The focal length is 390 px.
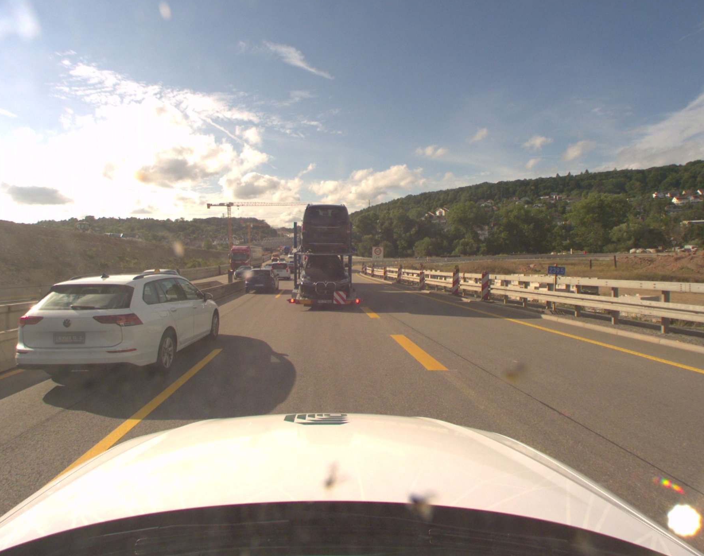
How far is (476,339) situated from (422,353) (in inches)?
74.5

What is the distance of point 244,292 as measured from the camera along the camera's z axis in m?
22.8

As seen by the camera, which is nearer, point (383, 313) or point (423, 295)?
point (383, 313)

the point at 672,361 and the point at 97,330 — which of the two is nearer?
the point at 97,330

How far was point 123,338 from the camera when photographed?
4313 millimetres

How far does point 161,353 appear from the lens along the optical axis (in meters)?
5.11

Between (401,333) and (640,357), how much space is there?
4.17 m

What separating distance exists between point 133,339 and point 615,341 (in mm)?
8782

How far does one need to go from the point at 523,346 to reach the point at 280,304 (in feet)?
33.5

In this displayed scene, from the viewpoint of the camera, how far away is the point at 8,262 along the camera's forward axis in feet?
75.4

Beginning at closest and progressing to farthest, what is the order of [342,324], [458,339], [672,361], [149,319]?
[149,319] < [672,361] < [458,339] < [342,324]

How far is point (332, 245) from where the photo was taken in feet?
45.7

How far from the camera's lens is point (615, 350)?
7.47 metres

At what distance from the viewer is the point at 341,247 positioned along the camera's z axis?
14.0 meters

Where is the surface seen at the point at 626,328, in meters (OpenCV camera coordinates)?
(6.28, 1.13, 9.75)

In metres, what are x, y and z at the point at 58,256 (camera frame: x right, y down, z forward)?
(-23.36, -1.64, 28.19)

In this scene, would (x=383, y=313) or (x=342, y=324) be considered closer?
(x=342, y=324)

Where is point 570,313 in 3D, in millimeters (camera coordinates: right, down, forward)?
(6557, 1056, 12606)

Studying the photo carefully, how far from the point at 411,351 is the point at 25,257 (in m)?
30.0

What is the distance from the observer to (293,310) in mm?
13756

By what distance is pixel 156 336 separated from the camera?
4.92 m

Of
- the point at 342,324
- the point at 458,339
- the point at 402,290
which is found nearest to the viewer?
the point at 458,339

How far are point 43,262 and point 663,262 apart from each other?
299ft
